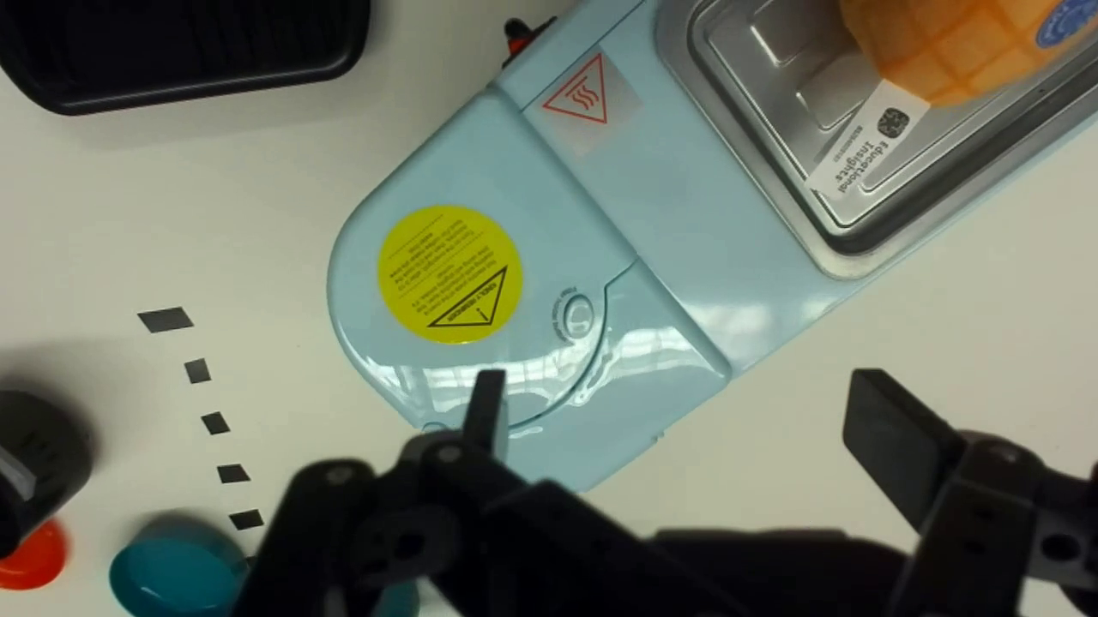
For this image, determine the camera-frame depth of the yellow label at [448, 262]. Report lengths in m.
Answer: The yellow label at [448, 262] sits about 0.28 m away.
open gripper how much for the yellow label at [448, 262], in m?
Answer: 0.07 m or so.
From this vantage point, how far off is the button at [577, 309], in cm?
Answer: 29 cm, roughly.
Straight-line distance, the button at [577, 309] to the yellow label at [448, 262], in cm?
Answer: Straight line: 6 cm.
